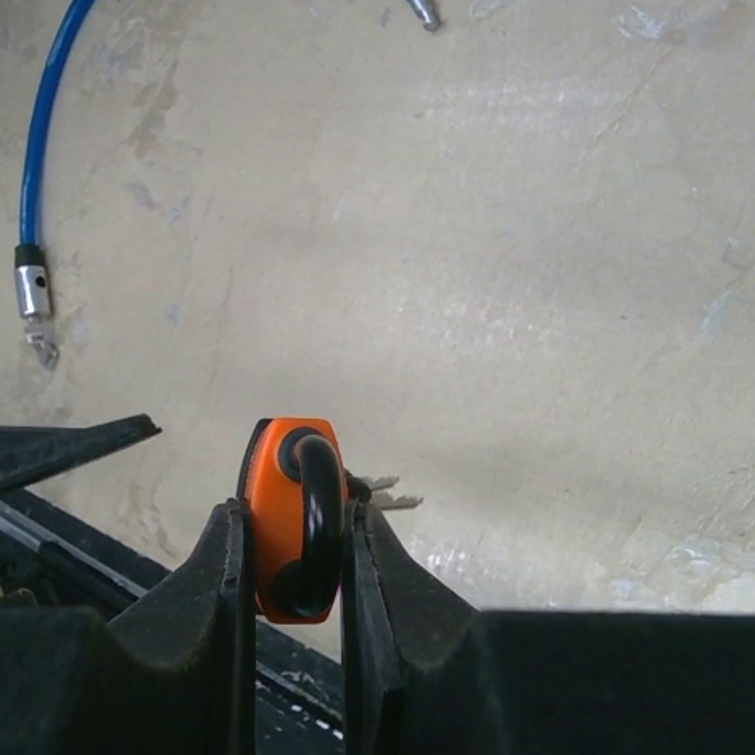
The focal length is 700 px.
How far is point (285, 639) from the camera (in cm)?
43.4
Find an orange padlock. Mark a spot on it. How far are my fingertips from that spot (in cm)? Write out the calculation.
Where the fingertips would meet: pixel (304, 502), depth ≈ 14.8 cm
Orange padlock: pixel (293, 485), depth ≈ 13.8 cm
Ahead = object depth - fingertip depth = 13.8 - 14.8 = -1.0 cm
Right of the fingertips ≈ -0.2 cm
Down from the fingertips ≈ -0.5 cm
Straight-line distance = √(ahead² + right² + down²) = √((-1.0)² + (-0.2)² + (-0.5)²) = 1.1 cm
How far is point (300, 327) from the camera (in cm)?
42.6
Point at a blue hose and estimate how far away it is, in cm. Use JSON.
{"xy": [33, 171], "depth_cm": 58.3}
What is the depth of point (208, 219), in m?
0.472
